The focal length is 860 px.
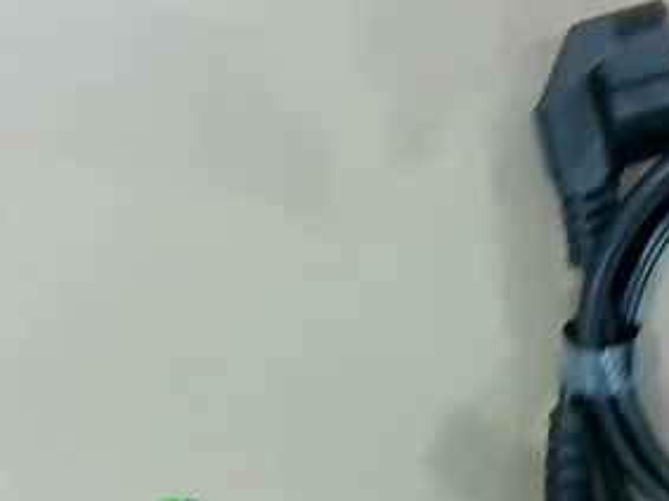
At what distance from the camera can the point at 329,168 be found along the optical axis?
0.22 metres

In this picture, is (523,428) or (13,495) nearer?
(523,428)

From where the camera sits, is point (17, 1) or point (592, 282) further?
point (17, 1)

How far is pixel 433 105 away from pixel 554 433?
0.294 feet

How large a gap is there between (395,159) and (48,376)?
0.12 meters

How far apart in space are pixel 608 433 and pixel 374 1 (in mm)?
126

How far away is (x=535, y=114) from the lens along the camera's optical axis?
0.700ft

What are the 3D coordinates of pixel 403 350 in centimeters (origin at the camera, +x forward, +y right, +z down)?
(22.9, 1.8, 2.7)

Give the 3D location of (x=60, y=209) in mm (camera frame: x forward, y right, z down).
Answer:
(233, -77, -13)

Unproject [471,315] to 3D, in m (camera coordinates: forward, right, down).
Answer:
(0.225, 0.036, 0.017)

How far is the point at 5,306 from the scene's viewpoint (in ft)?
0.79

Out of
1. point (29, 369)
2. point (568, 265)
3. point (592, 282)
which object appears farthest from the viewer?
point (29, 369)

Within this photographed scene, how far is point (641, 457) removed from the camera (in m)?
0.21

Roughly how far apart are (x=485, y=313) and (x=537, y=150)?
45mm

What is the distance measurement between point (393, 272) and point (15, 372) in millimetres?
116

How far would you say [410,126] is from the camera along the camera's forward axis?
21.8cm

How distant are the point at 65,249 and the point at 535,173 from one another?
13.0 cm

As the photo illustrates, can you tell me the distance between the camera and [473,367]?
228 mm

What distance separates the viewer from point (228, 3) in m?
0.22

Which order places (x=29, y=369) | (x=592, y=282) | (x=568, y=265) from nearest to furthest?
(x=592, y=282) < (x=568, y=265) < (x=29, y=369)

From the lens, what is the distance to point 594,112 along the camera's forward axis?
194 millimetres

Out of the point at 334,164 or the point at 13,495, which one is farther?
the point at 13,495

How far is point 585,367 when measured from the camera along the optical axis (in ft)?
0.66
